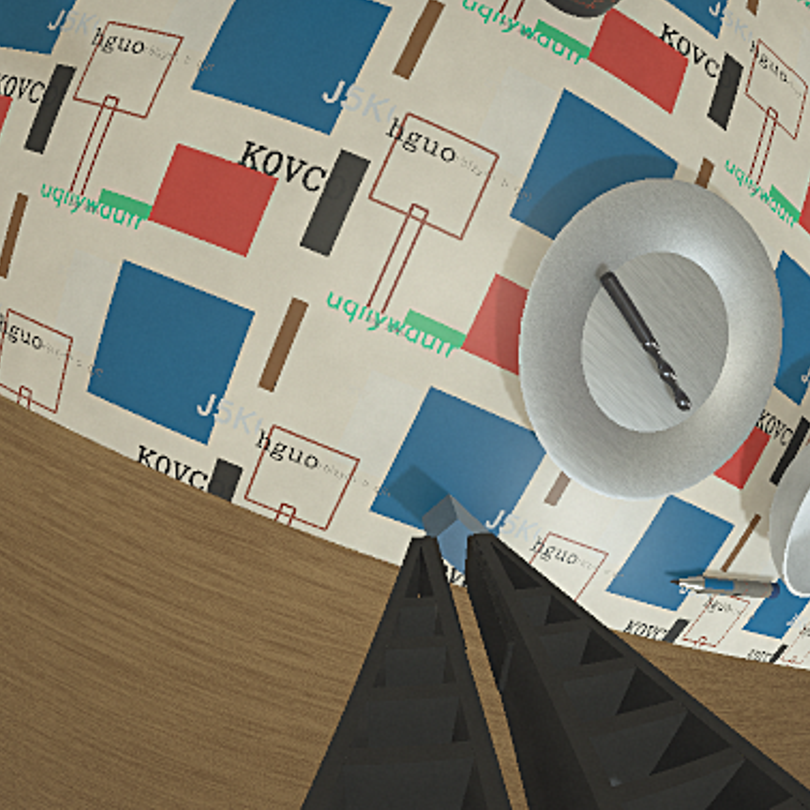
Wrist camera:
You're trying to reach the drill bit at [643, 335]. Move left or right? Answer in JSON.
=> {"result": "right"}
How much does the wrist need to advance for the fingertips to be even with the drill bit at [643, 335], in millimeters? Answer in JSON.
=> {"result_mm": 158}
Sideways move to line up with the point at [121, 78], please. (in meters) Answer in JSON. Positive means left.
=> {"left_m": 0.152}
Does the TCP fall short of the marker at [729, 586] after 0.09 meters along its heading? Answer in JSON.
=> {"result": true}
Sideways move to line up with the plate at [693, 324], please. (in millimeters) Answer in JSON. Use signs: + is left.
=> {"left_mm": -185}
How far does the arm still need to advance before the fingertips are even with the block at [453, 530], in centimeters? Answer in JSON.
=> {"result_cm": 14.3}
